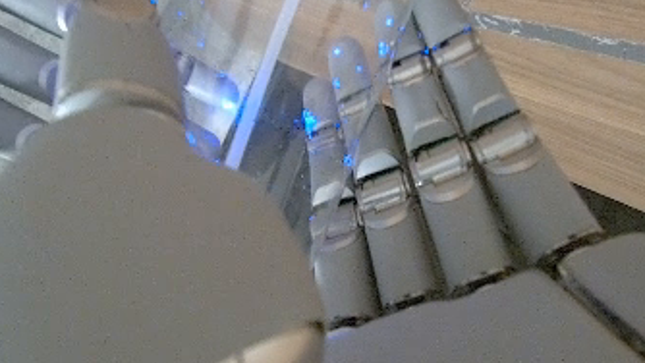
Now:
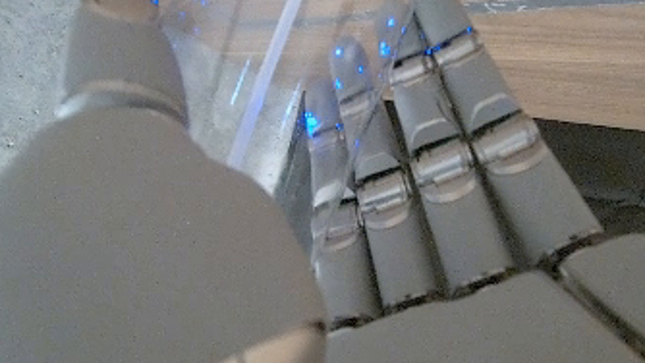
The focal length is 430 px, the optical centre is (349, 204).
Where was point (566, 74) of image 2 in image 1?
[538, 116]
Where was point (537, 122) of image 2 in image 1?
hidden
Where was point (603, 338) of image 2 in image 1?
on the gripper
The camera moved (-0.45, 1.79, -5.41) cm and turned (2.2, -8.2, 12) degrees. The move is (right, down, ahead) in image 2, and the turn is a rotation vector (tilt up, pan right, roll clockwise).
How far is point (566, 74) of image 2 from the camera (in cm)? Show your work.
In image 1: (538, 116)
Lens distortion: small, but non-square pixels can throw off triangulation
Depth by eye ~ 42.6 cm
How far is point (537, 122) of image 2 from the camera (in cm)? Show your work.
In image 1: hidden, so can't triangulate
Depth by eye ~ 58.7 cm
